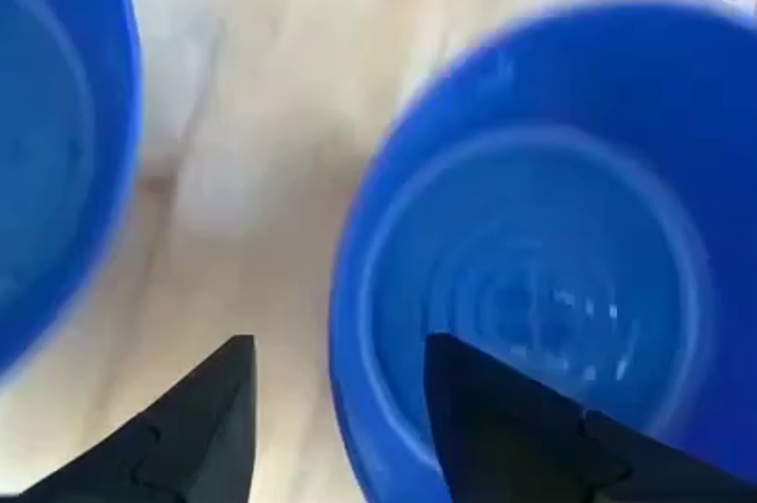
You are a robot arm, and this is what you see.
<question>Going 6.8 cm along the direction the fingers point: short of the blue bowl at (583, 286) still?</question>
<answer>Nope</answer>
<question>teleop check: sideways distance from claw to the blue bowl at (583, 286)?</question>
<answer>6 cm to the right</answer>
